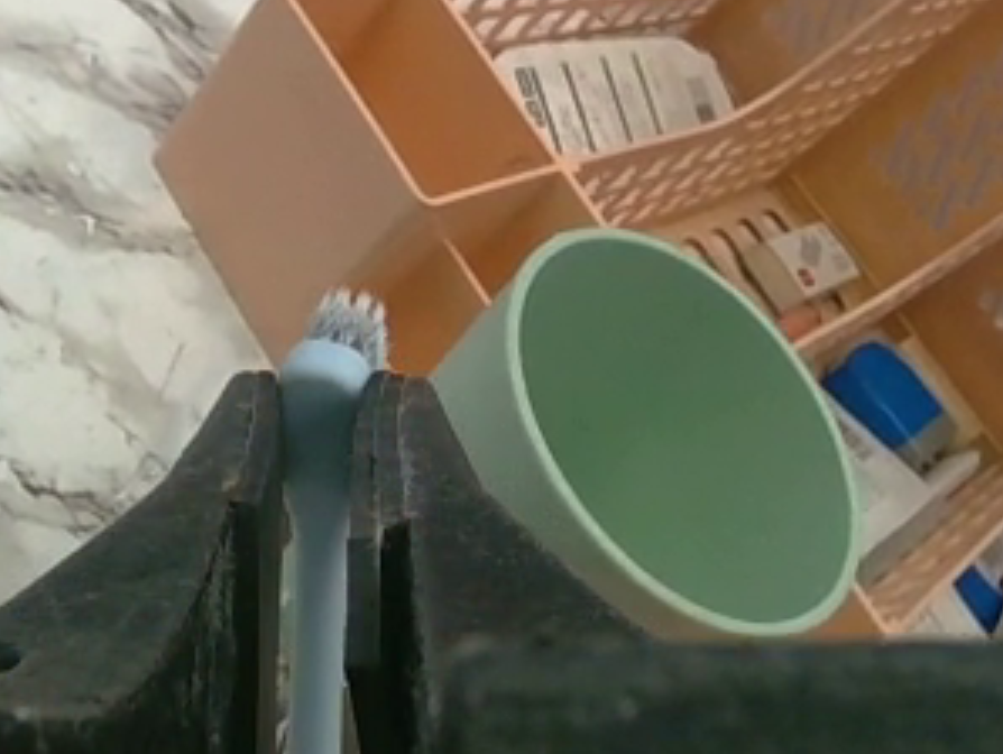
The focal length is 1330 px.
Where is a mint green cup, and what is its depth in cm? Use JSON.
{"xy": [634, 412], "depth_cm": 30.2}
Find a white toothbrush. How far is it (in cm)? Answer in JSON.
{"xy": [341, 348], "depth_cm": 14.3}
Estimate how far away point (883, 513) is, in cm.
49.4
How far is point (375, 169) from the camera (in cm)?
36.1
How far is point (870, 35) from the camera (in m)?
0.469
